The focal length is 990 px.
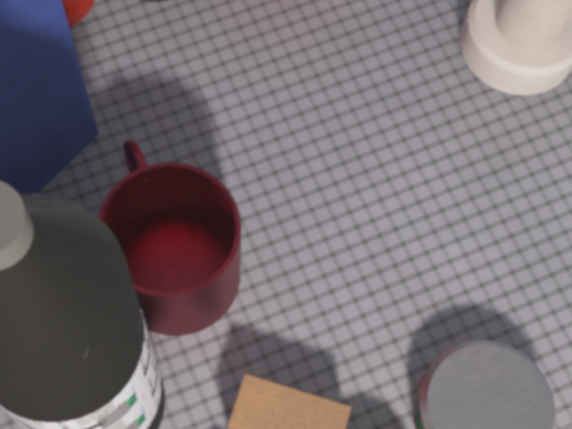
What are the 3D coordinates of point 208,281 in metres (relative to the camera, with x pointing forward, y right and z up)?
(0.583, -0.046, -0.040)

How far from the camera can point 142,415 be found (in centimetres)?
55.9

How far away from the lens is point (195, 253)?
2.214 ft

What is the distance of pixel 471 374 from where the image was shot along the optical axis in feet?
2.03

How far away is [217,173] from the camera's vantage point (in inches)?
27.70

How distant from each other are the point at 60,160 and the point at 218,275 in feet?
0.57

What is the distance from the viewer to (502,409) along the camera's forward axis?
2.005ft

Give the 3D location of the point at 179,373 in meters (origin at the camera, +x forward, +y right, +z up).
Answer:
(0.646, -0.070, -0.105)

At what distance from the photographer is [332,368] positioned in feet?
2.14

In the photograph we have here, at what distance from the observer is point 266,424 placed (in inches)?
23.32

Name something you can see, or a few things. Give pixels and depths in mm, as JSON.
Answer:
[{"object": "box", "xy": [287, 421], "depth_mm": 593}, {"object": "bottle", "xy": [46, 322], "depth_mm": 387}]

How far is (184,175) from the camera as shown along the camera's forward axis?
2.036 ft
